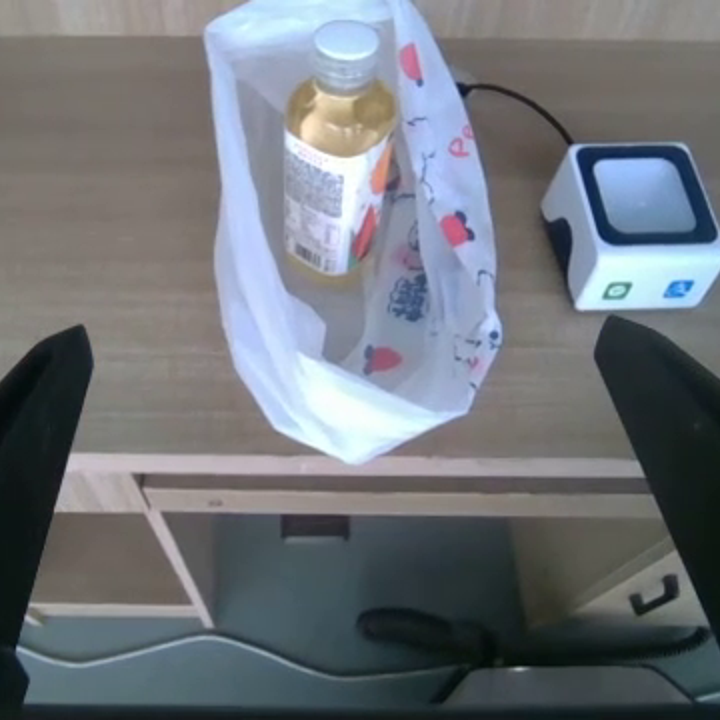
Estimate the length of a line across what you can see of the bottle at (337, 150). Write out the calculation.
True size ~ 6.9 cm
Opposite edges: (284, 143), (390, 158)
Size in pixels = sqrt((390 - 284)**2 + (158 - 143)**2) = 107 px
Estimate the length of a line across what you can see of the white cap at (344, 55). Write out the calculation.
True size ~ 3.4 cm
Opposite edges: (315, 53), (377, 58)
Size in pixels = sqrt((377 - 315)**2 + (58 - 53)**2) = 62 px
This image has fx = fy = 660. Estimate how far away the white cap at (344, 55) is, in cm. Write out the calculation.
Distance = focal length * true size / size in pixels = 660 * 3.4 / 62 = 36.2 cm
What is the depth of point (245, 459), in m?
0.420
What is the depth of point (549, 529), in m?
0.965
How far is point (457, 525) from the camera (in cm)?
113.7
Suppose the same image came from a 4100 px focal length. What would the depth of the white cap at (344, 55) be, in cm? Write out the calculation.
Distance = focal length * true size / size in pixels = 4100 * 3.4 / 62 = 224.8 cm
